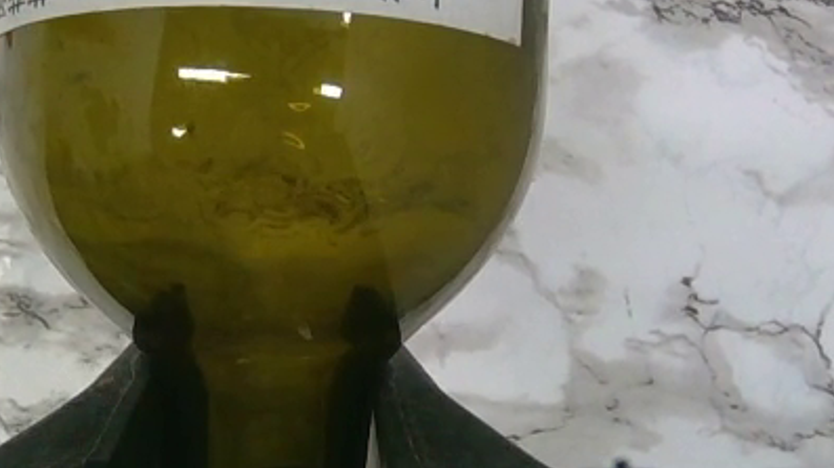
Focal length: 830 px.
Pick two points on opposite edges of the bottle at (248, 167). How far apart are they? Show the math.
True size ≈ 6.4 cm
Endpoints: (5, 164), (526, 172)
Size in pixels = sqrt((526 - 5)^2 + (172 - 164)^2) = 521 px
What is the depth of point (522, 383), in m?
0.262
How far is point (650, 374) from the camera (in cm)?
26.7
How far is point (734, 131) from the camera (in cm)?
25.4
